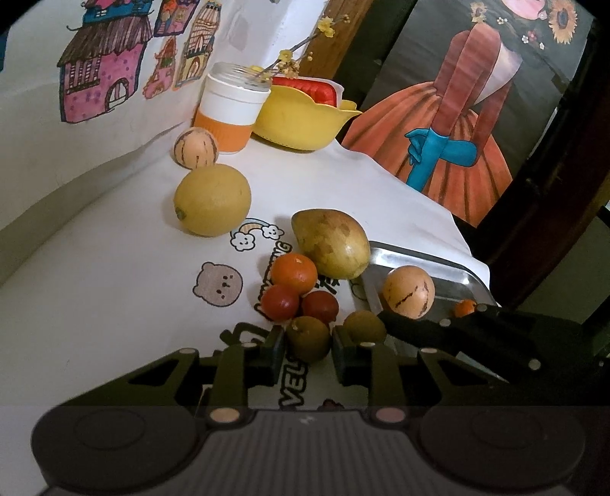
Point (x=425, y=208) lies at roughly 50 centimeters from the camera.
Measured point to point, point (x=425, y=208) and point (x=127, y=125) are 50 centimeters apart.
Depth comparison of point (x=410, y=46) and point (x=346, y=116): the farther is point (x=410, y=46).
